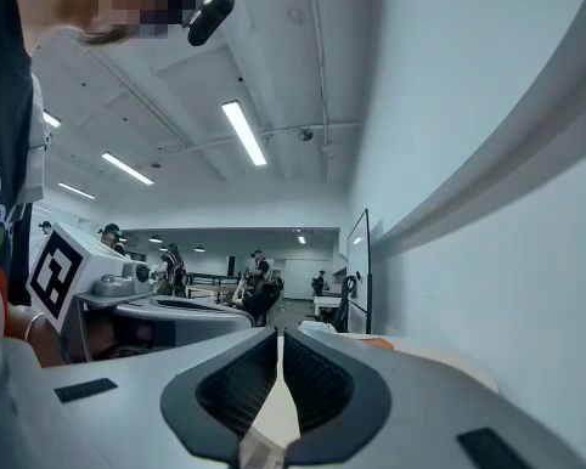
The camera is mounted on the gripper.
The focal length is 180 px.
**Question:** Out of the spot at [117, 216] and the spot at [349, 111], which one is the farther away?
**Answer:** the spot at [117, 216]

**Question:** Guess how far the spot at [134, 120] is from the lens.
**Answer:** 7.4 feet

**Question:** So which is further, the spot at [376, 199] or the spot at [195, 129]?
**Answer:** the spot at [195, 129]

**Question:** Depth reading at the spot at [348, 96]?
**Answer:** 6.0 feet

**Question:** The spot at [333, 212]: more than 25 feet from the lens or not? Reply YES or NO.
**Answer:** NO

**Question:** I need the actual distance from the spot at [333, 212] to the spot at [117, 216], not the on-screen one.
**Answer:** 20.5 feet

